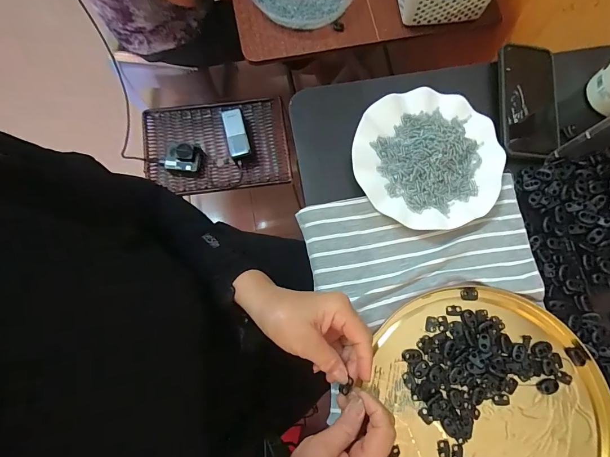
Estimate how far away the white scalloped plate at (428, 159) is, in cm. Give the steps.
Edge pixels: (351, 159), (505, 159)
Real span ~ 19.2 cm
Span in the image = 505 - 351 = 154 px
Focal length ~ 340 px
Distance from the camera = focal length * real span / span in the image = 340 * 19.2 / 154 = 42.4 cm
